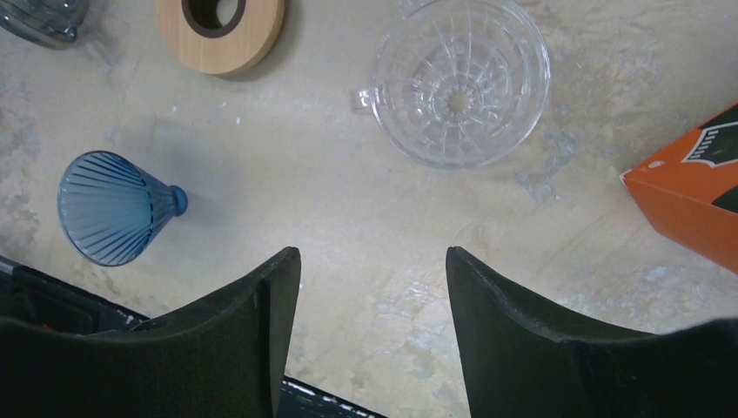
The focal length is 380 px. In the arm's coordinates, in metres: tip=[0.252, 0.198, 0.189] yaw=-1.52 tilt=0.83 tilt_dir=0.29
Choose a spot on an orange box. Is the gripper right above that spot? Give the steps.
Orange box: at (692, 196)
Going straight down, the gripper lands at: (428, 213)
Gap right in the image ≈ 0.154 m
Gap up in the image ≈ 0.019 m
Image right, in the arm's axes = (cos(yaw), sin(yaw)) = (cos(-1.52), sin(-1.52)) = (0.051, -0.999)
Image up, in the arm's axes = (-sin(yaw), cos(yaw)) = (0.999, 0.051)
Move = gap right × image right + gap up × image up = 0.154 × (0.051, -0.999) + 0.019 × (0.999, 0.051) = (0.027, -0.153) m
Goal = tip + move = (0.252, 0.198) + (0.027, -0.153) = (0.279, 0.045) m
Distance to move = √(0.027² + (-0.153)²) = 0.155 m
Lined up (within 0.02 m)? 0.155 ≥ 0.02, so no
